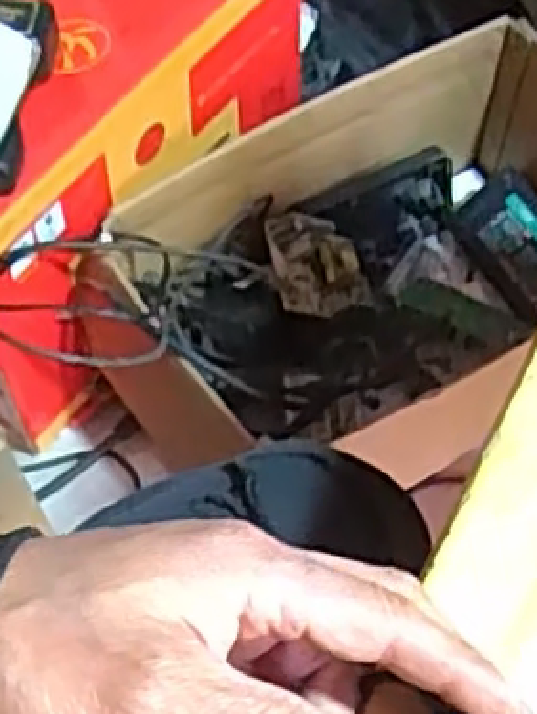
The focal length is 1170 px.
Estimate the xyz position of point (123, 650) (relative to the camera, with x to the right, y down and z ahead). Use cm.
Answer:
(-3.5, 7.0, 27.8)

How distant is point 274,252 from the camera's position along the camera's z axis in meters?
0.956

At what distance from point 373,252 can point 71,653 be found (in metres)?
0.798

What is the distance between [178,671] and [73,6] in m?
0.736

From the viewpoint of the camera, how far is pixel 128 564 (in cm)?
29.2

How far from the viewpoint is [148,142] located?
905 millimetres

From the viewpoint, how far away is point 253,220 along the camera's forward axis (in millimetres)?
959

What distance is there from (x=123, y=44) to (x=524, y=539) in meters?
0.607

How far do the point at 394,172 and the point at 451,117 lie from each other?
0.067 metres

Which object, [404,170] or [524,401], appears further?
[404,170]

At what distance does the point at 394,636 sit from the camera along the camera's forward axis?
30.4 cm

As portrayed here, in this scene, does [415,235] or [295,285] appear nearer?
[295,285]

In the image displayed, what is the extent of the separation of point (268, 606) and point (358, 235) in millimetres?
757

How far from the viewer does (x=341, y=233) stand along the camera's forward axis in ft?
3.313

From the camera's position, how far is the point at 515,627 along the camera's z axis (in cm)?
35.9

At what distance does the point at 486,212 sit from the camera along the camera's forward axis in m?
1.054

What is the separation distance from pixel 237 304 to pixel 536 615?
0.603 m

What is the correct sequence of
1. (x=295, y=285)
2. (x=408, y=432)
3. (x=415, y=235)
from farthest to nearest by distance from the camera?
(x=415, y=235) > (x=295, y=285) > (x=408, y=432)

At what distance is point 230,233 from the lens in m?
0.966

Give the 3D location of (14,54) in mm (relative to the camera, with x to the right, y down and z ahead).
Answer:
(-154, -182, 755)

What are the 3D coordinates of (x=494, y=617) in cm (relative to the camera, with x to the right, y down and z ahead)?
(7.2, 8.2, 36.1)

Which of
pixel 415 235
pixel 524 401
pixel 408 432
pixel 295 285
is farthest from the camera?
pixel 415 235

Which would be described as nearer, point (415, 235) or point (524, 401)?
point (524, 401)
